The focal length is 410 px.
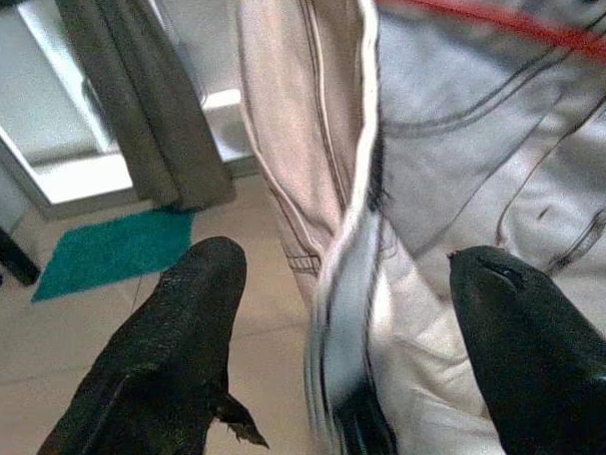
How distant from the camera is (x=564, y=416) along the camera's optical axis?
60 millimetres

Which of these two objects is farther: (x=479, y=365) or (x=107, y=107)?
(x=107, y=107)

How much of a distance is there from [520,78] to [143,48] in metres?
1.070

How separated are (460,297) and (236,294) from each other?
0.171 ft

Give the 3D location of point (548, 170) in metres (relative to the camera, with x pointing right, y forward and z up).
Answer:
(0.130, 0.212, 0.030)

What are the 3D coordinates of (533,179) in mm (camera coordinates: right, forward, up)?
(125, 218, 26)

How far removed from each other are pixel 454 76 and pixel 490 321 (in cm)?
16.1

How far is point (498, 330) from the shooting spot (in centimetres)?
7.7

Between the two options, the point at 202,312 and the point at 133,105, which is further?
the point at 133,105

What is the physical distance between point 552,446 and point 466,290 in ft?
0.115

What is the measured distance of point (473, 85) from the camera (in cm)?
20.3

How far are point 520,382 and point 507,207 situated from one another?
181 mm

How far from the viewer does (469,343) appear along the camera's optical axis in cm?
8.9

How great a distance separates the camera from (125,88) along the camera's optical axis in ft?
3.590

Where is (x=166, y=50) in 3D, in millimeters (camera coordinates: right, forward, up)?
(-352, 1063, 457)

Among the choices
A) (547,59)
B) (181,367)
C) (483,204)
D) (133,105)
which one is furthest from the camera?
(133,105)

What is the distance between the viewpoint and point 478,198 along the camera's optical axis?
0.234 meters

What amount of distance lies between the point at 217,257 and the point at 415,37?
6.48 inches

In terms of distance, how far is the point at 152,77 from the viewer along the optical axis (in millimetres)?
1086

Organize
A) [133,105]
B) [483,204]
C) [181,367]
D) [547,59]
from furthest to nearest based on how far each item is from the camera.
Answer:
1. [133,105]
2. [483,204]
3. [547,59]
4. [181,367]

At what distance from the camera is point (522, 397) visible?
0.228ft

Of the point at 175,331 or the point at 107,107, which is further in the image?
the point at 107,107

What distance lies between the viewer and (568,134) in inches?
7.84
